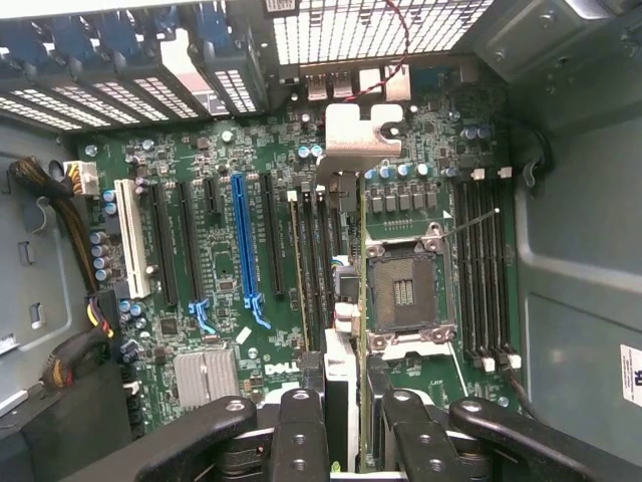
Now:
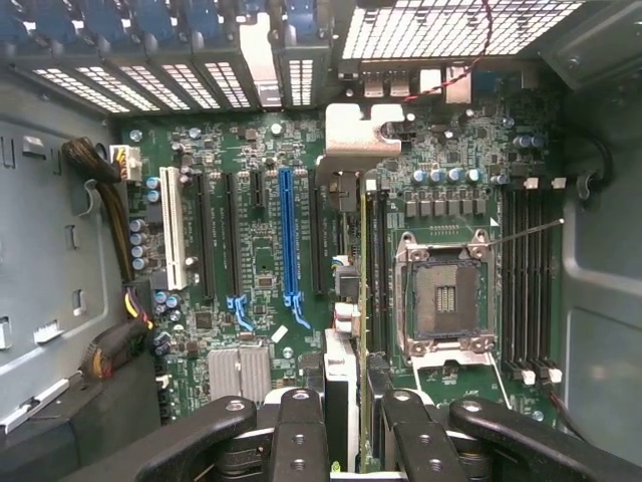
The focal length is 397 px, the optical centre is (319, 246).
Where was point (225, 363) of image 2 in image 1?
[191, 366]
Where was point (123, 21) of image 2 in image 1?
[46, 45]
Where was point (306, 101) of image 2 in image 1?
[251, 108]
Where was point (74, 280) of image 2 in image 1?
[32, 294]
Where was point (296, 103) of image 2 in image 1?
[242, 111]
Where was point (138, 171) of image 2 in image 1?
[95, 185]
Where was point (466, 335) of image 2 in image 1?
[427, 327]
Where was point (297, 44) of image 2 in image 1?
[216, 56]
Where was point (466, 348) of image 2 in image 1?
[427, 340]
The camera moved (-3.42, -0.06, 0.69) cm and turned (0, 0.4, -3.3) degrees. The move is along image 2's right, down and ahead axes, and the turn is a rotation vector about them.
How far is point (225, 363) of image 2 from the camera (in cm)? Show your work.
Match in image 1: (191, 366)
Lens distortion: small
Without the rotation = (191, 366) rotated by (0, -0.4, 3.3) degrees = (181, 359)
Shift in x = 181 - 225 = -44 px
Pixels from centre = 181 - 319 = -138 px
Depth = (focal length * move right - pixels from centre * move ahead) / shift = (397 * (-3.42) - (-138) * 0.69) / (-44) = (-1357.74 - (-95.22)) / (-44) = -1262.52 / (-44) = 28.7 cm
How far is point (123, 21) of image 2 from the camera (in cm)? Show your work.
Match in image 1: (46, 45)
Lens distortion: small
Without the rotation = (46, 45) rotated by (0, -0.4, 3.3) degrees = (54, 29)
Shift in x = 54 - 123 = -69 px
Pixels from centre = 54 - 319 = -265 px
Depth = (focal length * move right - pixels from centre * move ahead) / shift = (397 * (-3.42) - (-265) * 0.69) / (-69) = (-1357.74 - (-182.85)) / (-69) = -1174.89 / (-69) = 17.0 cm
